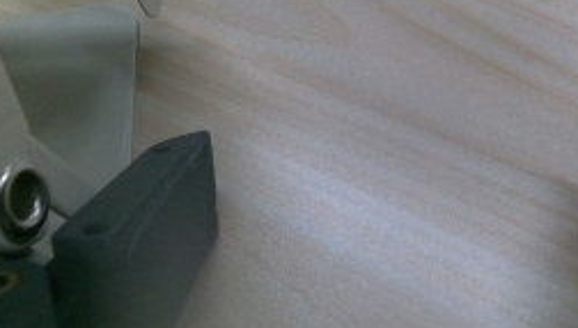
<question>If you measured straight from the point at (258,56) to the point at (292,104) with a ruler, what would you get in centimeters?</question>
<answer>1.7 cm or so.</answer>
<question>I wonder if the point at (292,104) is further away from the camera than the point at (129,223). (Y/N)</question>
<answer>Y</answer>
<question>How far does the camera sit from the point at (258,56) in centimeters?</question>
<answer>Looks like 12.9 cm.</answer>
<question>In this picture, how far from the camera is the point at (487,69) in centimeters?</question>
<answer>It's roughly 11.9 cm from the lens.</answer>
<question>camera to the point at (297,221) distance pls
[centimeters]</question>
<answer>Depth: 10.9 cm.</answer>
